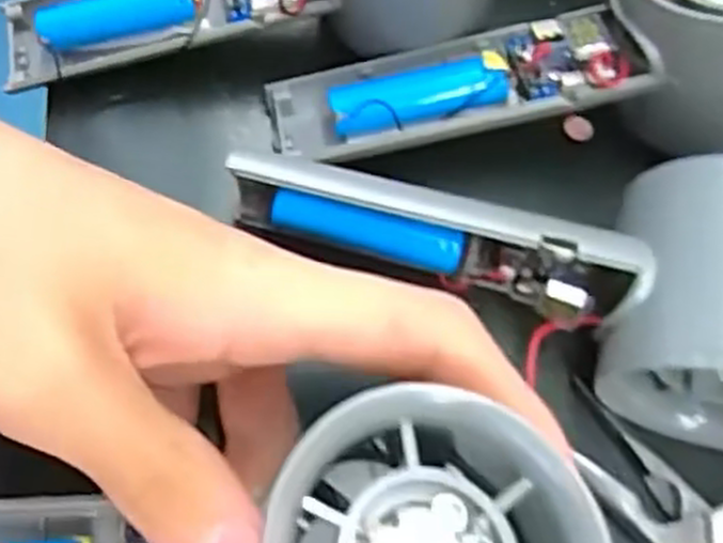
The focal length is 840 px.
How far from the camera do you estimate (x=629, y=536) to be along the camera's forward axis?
0.230 meters

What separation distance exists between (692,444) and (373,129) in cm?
11.7

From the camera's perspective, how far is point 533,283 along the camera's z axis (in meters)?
0.235

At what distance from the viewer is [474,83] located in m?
0.241

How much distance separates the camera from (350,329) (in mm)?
164

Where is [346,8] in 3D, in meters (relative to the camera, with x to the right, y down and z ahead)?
(-0.005, -0.079, 0.244)

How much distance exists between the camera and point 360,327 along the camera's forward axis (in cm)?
16.5

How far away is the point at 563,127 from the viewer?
27.1cm

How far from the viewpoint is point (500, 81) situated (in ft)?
0.782

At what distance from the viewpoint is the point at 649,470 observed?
0.236 meters

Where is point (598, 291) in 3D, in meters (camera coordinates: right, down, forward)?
(0.057, 0.003, 0.220)

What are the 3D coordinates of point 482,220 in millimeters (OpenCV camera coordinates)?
(29, -14, 215)

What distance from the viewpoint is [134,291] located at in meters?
0.155
